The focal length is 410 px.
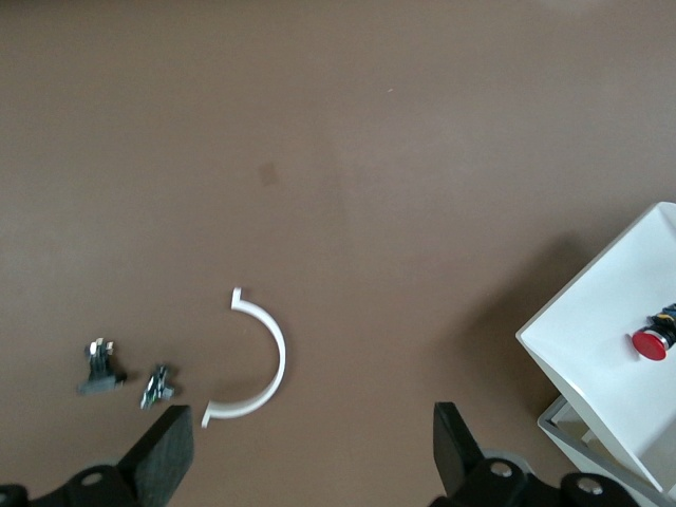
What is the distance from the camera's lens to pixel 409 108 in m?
0.600

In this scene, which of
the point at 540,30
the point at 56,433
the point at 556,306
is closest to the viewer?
the point at 556,306

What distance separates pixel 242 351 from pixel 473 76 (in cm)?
53.0

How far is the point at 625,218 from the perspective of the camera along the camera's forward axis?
0.652 m

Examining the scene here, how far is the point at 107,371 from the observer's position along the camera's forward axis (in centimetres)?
54.7

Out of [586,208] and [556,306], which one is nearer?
[556,306]

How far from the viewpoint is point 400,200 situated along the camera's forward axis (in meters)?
0.605

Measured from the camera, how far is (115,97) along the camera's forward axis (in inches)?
21.53

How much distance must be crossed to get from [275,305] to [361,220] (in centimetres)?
17.6

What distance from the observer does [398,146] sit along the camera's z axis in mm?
601

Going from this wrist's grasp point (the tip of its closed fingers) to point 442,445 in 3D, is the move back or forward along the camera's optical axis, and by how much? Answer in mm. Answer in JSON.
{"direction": "back", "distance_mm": 28}

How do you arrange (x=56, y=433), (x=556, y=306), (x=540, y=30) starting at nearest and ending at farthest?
(x=556, y=306) → (x=56, y=433) → (x=540, y=30)

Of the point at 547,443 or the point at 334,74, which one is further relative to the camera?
the point at 547,443

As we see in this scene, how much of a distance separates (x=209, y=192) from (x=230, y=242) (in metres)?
0.075

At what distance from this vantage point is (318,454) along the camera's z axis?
60.4 centimetres

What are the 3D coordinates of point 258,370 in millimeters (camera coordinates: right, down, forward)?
(-119, 161, 588)

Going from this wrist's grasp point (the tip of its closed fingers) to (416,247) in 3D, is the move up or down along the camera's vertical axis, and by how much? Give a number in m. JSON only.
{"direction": "up", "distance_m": 0.078}

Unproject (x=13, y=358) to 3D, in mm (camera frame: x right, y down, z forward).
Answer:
(-440, 135, 545)

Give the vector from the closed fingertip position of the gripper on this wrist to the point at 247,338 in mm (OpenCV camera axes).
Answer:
(-123, 53, 420)

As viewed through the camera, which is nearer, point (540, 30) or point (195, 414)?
point (195, 414)

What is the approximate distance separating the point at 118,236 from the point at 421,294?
437 millimetres

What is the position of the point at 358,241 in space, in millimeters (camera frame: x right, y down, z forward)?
(25, -24, 599)

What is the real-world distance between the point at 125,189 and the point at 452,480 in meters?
0.565

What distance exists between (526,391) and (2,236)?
0.785m

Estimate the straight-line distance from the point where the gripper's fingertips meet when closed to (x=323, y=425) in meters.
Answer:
0.477

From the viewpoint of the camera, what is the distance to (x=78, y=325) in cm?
55.4

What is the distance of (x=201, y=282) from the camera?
0.573m
